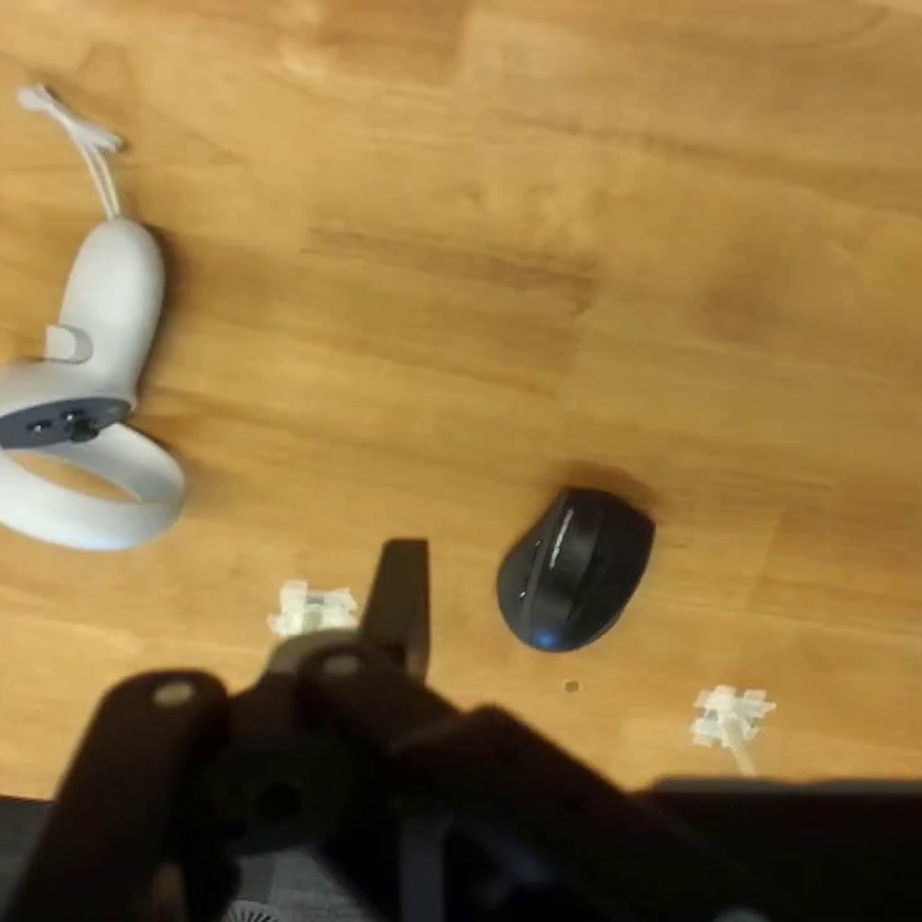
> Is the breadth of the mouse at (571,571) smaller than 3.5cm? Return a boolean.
false
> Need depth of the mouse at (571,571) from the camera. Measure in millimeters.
roughly 466mm
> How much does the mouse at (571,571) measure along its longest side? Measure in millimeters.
roughly 91mm
